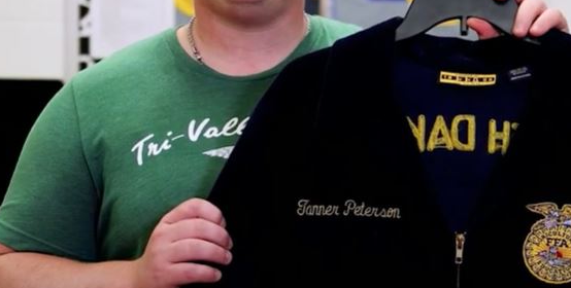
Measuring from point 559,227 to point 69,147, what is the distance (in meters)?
0.63

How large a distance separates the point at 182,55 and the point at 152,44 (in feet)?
0.22

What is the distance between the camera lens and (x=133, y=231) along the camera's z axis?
4.70 feet

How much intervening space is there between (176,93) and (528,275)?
1.66ft

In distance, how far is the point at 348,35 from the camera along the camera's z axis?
146 cm

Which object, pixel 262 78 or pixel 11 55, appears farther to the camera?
pixel 11 55

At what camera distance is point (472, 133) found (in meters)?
1.37

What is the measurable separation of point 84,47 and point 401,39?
1649mm

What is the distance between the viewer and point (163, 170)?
1.42m

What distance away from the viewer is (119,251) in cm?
146

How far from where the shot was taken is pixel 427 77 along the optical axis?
1389mm

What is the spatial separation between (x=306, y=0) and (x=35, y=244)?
5.13 feet

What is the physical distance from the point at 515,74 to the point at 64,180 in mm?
600

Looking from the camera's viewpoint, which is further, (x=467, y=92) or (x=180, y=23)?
(x=180, y=23)

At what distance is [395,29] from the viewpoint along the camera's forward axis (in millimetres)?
1374

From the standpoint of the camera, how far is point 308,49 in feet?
4.84

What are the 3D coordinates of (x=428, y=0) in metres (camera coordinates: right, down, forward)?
(0.18, -0.19, 1.39)

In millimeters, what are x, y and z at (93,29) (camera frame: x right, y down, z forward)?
(-506, -303, 2869)

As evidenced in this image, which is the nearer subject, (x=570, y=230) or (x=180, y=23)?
(x=570, y=230)

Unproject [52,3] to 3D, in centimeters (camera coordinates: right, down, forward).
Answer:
(-61, -37, 286)

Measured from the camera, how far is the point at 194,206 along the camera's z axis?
4.26 feet
